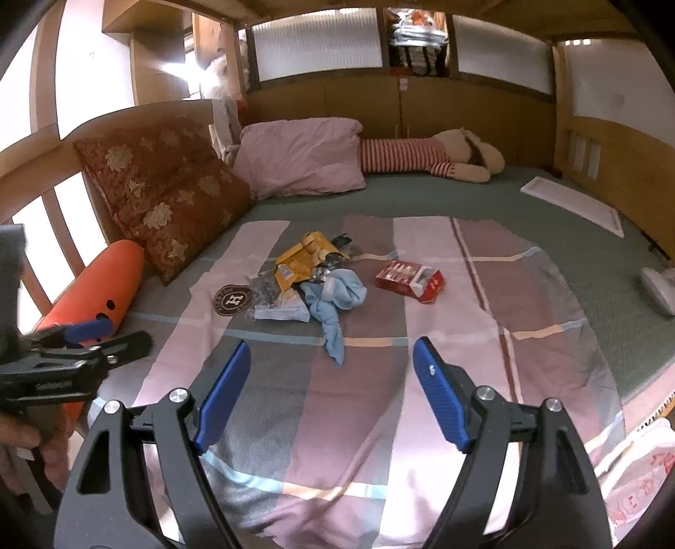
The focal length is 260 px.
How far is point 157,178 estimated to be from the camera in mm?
504

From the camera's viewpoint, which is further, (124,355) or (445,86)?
(445,86)

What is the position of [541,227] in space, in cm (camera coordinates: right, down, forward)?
(59.2, -13.6, 55.9)

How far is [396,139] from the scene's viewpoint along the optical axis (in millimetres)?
1008

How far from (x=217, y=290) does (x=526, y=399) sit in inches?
20.87

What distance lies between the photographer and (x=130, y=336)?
12.9 cm

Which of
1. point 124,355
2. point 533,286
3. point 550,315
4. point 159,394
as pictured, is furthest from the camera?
point 533,286

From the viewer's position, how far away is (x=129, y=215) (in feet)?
1.514

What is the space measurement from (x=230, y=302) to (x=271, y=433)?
259 mm

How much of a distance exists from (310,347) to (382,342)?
0.097 meters

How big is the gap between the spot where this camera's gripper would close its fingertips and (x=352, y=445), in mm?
172

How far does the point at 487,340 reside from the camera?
306 millimetres

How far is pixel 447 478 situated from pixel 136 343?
29.1cm

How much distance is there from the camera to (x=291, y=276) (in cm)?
42.3

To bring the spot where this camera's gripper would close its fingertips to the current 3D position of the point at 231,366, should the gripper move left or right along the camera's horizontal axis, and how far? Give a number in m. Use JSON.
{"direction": "left", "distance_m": 0.041}

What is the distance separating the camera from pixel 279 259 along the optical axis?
17.82 inches

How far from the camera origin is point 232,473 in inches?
7.69

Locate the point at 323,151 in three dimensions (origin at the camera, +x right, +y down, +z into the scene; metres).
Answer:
(-0.040, -0.451, 0.878)

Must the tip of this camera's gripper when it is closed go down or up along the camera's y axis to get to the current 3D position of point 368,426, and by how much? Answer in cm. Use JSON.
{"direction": "down", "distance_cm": 12.6}

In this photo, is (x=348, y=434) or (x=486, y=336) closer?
(x=348, y=434)

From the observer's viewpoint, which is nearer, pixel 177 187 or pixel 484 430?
pixel 484 430

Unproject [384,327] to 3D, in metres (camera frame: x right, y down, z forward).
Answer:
(0.071, 0.075, 0.360)

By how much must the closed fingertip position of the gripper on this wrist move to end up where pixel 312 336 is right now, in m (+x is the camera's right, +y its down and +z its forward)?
(-0.031, 0.050, 0.231)

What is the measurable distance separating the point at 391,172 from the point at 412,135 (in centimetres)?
43.1

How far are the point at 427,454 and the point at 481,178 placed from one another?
997 mm

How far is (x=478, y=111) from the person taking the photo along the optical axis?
1.057 metres

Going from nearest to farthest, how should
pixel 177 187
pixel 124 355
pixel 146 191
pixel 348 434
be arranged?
1. pixel 124 355
2. pixel 348 434
3. pixel 146 191
4. pixel 177 187
